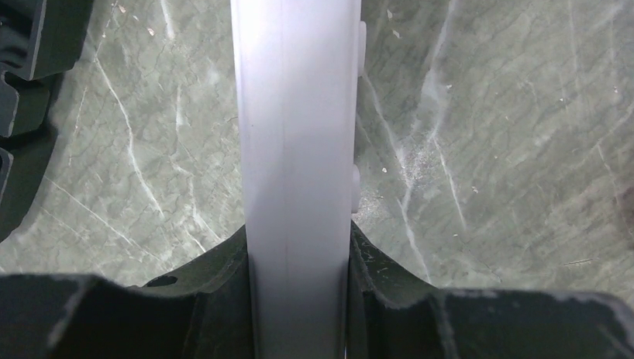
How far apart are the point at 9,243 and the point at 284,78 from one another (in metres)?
0.259

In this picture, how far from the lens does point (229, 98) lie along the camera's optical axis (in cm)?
17.4

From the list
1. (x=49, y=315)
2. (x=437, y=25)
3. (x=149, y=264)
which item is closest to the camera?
(x=49, y=315)

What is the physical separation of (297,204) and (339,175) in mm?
14

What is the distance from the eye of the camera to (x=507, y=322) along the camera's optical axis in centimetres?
3.2

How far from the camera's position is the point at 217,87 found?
173 millimetres

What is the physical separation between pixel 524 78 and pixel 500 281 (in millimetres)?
119

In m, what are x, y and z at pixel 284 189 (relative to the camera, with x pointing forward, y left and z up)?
(0.092, 0.009, -0.003)

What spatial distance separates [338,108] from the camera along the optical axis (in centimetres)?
8.6

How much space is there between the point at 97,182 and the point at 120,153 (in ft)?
0.091

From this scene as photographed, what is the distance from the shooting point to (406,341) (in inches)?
1.88

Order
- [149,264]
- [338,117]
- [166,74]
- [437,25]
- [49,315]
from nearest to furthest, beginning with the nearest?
1. [49,315]
2. [338,117]
3. [437,25]
4. [166,74]
5. [149,264]

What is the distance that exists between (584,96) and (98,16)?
239 millimetres

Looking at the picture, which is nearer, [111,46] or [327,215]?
[327,215]

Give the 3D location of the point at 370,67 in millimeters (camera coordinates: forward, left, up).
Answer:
(162, -26, 54)

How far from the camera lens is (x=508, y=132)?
166 millimetres

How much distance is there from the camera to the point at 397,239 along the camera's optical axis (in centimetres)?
19.7

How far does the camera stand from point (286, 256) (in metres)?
0.096

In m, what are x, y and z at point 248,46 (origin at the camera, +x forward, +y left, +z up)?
(0.084, 0.017, 0.033)

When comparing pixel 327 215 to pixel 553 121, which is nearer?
pixel 327 215

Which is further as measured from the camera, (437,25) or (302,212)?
(437,25)

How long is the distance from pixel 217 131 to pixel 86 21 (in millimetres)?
80

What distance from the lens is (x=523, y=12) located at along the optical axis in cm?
14.6
